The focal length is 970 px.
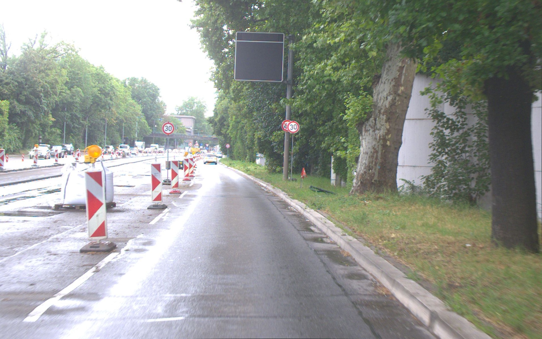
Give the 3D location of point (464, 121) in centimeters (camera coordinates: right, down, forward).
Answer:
(541, -124, 2686)

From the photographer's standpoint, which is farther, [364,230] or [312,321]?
[364,230]

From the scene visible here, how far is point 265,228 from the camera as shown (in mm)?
19337

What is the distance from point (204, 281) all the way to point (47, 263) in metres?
2.74

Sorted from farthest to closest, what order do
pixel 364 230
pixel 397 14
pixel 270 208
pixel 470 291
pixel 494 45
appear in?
pixel 270 208 > pixel 364 230 > pixel 397 14 > pixel 494 45 > pixel 470 291

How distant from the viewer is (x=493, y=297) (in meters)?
8.95

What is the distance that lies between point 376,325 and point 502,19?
17.4ft

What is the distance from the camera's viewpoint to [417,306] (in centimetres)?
930

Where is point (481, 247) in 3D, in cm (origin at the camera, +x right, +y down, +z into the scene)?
(303, 116, 1378)

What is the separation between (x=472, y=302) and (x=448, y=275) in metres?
1.66

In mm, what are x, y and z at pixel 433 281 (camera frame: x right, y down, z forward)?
(1830, 1272, 10755)

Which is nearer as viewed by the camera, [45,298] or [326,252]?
[45,298]

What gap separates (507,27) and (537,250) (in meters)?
3.55

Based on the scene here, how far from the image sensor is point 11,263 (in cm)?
1288

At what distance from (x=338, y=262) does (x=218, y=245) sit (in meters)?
2.92

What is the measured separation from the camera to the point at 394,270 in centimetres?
1149

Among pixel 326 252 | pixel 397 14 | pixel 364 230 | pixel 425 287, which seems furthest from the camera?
pixel 364 230

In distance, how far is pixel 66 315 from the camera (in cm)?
894

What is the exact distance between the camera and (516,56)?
1155cm

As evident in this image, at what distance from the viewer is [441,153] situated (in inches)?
1047

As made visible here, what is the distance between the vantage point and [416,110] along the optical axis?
103ft

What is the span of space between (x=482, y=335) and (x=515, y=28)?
5.33 metres

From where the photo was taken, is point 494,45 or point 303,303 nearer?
point 303,303
